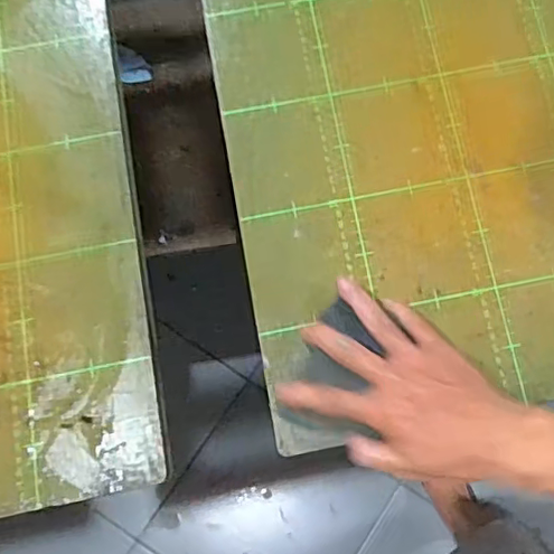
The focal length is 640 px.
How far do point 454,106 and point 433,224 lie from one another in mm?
112

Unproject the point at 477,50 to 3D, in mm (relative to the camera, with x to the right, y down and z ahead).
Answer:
(184, -205, 573)

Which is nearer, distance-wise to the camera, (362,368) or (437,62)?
(362,368)

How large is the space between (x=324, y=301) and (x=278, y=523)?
1.001 metres

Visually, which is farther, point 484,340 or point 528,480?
point 484,340

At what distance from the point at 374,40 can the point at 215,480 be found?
108.4 cm

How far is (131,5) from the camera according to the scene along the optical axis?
1.330 metres

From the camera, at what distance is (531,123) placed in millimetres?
548

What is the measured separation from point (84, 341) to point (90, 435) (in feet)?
0.249

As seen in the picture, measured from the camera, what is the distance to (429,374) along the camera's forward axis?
0.450 meters

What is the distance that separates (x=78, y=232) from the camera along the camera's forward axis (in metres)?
0.577

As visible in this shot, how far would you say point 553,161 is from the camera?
0.536 m

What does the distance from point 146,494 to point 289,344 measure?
1.045 meters

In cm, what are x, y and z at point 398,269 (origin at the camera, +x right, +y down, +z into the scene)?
(10.4, -0.6, 53.0)

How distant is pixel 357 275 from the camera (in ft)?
1.745

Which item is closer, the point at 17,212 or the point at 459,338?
the point at 459,338

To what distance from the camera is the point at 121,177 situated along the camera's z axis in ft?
1.923

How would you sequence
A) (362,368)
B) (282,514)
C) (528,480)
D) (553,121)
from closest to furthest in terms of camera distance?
1. (528,480)
2. (362,368)
3. (553,121)
4. (282,514)

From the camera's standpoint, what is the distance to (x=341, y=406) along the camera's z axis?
1.544 feet

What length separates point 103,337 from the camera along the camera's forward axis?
54.6cm

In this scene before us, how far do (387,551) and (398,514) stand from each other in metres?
0.078

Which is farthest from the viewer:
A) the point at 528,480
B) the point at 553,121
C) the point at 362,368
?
the point at 553,121

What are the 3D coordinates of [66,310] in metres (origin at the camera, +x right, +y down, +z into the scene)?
(-0.167, 0.029, 0.558)
